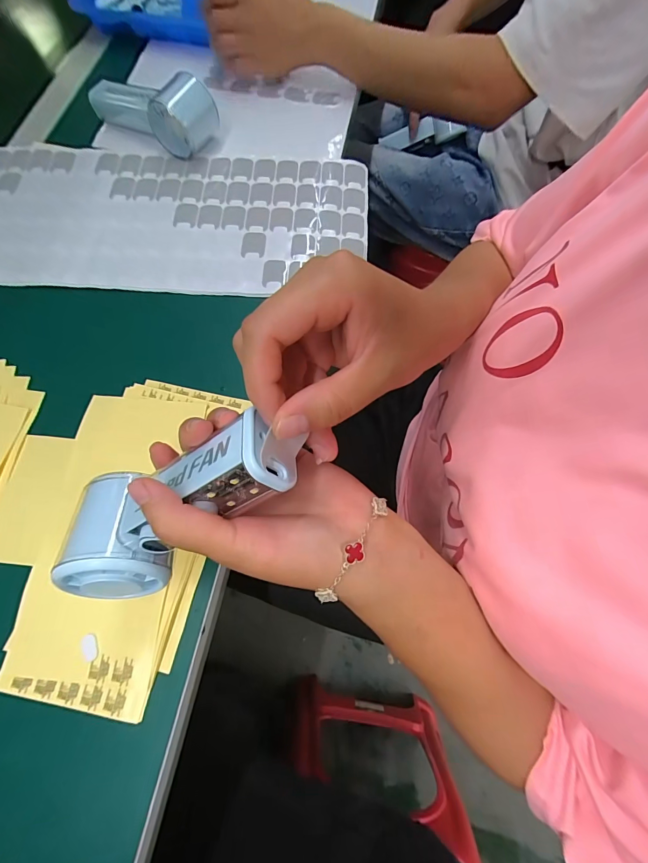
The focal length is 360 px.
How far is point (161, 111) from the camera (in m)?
0.383
